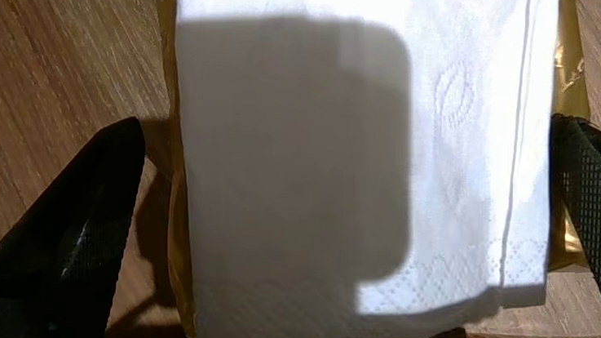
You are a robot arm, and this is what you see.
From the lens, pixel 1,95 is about 0.29 m away.
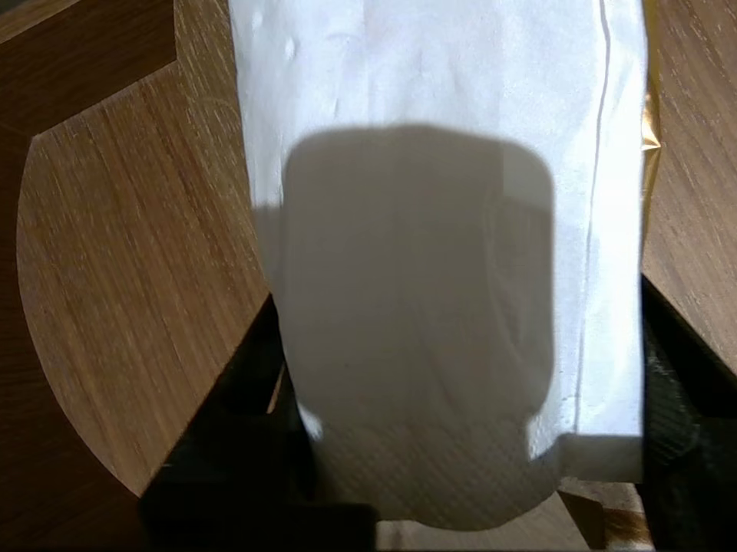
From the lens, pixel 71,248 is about 0.31 m away.
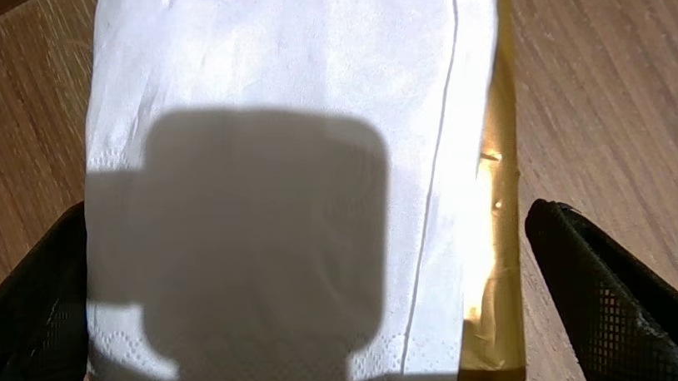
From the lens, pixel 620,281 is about 0.09 m away.
